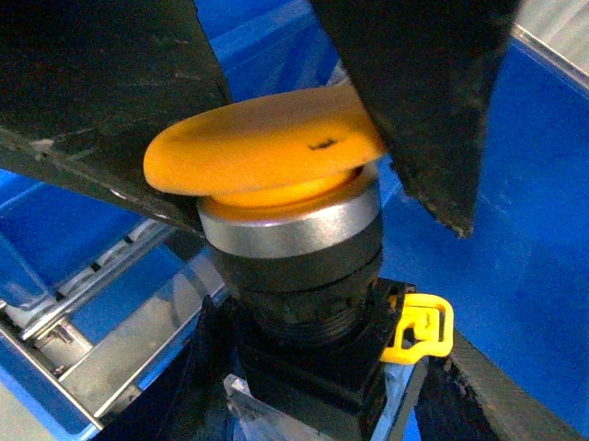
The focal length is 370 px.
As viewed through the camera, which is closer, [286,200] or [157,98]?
[286,200]

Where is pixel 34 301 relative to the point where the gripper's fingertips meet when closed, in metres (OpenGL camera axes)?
(-0.219, -0.040, -0.194)

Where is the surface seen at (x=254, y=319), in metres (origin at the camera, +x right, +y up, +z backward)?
(-0.009, -0.020, -0.079)

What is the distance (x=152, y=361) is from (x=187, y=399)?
238mm

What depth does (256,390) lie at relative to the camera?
0.259ft

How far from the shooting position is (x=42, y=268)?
264mm

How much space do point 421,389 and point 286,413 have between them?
3.0 centimetres

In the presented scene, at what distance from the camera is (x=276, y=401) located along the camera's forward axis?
0.250 ft

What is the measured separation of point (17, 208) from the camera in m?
0.19

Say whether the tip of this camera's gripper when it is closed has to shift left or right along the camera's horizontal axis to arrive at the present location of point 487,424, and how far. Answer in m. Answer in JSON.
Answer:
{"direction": "right", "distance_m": 0.025}

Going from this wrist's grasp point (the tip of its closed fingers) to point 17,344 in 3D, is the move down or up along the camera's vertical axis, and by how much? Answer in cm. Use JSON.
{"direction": "down", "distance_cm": 6.7}

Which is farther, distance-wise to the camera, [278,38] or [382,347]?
[278,38]

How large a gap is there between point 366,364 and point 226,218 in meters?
0.04

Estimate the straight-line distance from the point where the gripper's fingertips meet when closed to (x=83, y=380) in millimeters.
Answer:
241

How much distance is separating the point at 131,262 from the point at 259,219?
1.156ft

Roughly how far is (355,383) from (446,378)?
2.1 cm

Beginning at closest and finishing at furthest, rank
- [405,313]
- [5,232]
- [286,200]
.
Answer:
[286,200], [405,313], [5,232]

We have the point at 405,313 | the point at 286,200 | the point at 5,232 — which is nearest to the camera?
the point at 286,200

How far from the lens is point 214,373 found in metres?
0.07

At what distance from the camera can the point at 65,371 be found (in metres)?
0.28

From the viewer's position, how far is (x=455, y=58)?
0.04 metres

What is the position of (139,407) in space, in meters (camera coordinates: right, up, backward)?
(-0.028, -0.032, -0.064)

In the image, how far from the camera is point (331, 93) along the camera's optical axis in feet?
0.22

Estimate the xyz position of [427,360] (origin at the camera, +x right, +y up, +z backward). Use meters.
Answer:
(0.028, -0.029, -0.078)

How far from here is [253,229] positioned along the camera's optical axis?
58 mm

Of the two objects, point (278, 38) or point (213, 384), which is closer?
point (213, 384)

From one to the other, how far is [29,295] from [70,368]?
0.220ft
